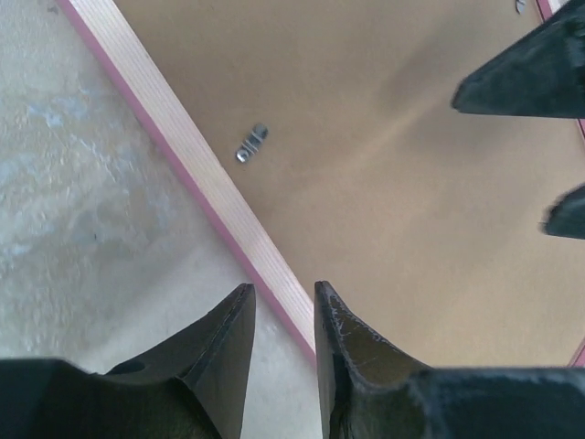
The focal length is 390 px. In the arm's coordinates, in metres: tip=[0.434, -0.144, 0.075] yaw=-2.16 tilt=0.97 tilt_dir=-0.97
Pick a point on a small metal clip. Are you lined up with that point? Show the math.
Small metal clip: pixel (252, 142)
Going straight down, the gripper lands at: (233, 276)
Offset right in the image ~ 0.006 m
Offset up in the image ~ 0.068 m
Image right, in the arm's axes = (cos(yaw), sin(yaw)) = (cos(-2.16), sin(-2.16)) = (-0.556, -0.831)
Image up, in the arm's axes = (-sin(yaw), cos(yaw)) = (0.831, -0.556)
Move = offset right * image right + offset up * image up = 0.006 * (-0.556, -0.831) + 0.068 * (0.831, -0.556) = (0.053, -0.043) m
Target = tip + move = (0.434, -0.144) + (0.053, -0.043) = (0.487, -0.187) m
Distance to move = sqrt(0.053**2 + (-0.043)**2) = 0.068 m
Lined up (within 0.02 m)? 0.068 >= 0.02, so no
